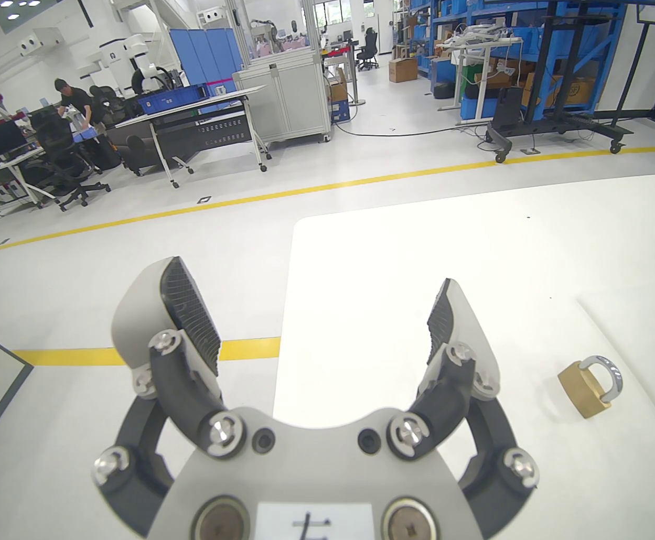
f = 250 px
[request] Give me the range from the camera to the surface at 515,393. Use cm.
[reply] 24.6 centimeters
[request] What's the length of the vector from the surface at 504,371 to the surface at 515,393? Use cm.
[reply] 2.3 centimeters
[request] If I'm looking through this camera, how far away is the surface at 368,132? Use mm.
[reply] 3229 millimeters
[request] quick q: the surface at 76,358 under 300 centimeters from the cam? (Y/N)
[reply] Y
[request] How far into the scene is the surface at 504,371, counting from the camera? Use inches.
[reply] 10.3 inches
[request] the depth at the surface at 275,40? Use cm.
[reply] 267.1 centimeters
